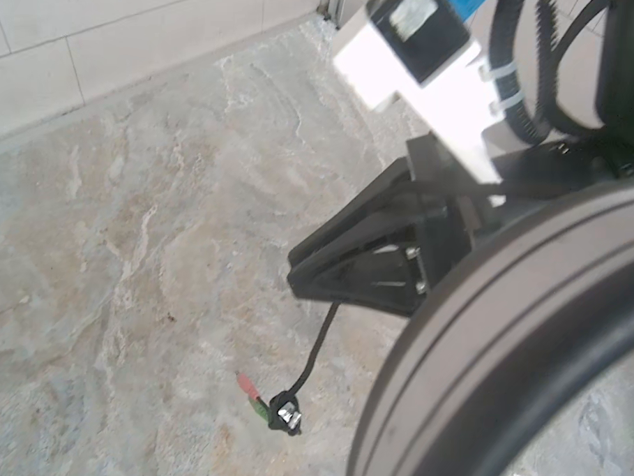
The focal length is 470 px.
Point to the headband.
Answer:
[463,334]

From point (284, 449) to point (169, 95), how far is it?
44.7 cm

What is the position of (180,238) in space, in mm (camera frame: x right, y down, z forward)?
(-144, 1, 514)

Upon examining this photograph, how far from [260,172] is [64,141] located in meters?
0.223

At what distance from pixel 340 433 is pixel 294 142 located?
352mm

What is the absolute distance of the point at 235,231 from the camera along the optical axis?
20.86 inches

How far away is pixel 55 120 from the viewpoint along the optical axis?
1.906 feet

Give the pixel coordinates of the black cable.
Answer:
(314, 354)

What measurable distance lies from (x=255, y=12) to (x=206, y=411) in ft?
1.901

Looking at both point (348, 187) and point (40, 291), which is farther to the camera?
point (348, 187)

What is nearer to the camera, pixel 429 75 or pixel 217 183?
pixel 429 75

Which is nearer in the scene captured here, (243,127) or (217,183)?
(217,183)

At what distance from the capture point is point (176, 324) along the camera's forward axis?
1.505 feet

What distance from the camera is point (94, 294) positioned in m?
0.463

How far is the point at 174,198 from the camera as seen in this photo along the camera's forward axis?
1.781 feet

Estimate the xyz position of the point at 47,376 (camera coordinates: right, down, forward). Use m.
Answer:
(-0.227, 0.109, 0.415)

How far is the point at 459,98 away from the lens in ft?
0.581

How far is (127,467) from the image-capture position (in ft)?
1.263

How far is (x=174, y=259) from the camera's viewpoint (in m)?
0.498
